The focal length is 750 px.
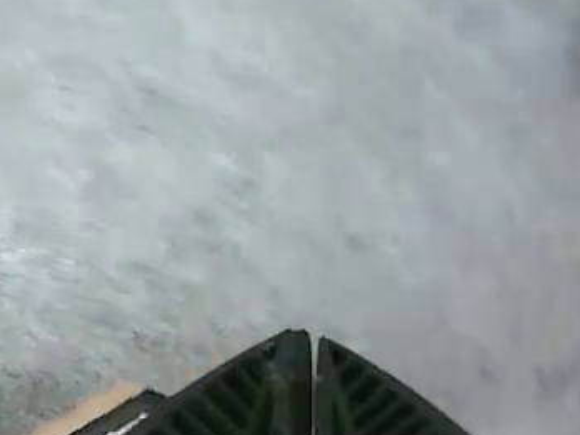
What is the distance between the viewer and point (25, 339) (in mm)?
240

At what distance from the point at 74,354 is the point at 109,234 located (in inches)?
1.89

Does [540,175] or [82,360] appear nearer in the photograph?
[540,175]

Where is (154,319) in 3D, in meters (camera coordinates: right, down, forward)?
(-0.040, 0.031, 0.229)

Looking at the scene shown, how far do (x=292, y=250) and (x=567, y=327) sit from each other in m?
0.082

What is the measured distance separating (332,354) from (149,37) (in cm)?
9.8

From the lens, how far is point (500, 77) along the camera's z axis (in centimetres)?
17.7

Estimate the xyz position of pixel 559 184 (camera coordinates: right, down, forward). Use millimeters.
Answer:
(69, -9, 189)

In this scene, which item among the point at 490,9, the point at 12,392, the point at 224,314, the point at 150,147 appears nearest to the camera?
the point at 490,9

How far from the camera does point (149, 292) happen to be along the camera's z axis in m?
0.225

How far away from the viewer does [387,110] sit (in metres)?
0.186

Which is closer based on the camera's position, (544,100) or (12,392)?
(544,100)

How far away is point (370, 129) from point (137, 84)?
2.33 inches

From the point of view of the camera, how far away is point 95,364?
9.52 inches

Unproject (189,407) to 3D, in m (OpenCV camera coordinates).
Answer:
(-0.015, 0.028, 0.111)

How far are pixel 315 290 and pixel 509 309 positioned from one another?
56 mm

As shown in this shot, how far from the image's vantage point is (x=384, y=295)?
21.4 cm

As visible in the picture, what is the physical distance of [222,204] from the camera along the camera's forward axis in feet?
0.677

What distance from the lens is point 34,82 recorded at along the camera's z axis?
19.6 cm

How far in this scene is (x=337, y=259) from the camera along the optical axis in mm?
210

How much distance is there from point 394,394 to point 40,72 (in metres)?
0.128

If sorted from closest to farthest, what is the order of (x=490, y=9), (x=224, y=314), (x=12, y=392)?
(x=490, y=9) → (x=224, y=314) → (x=12, y=392)
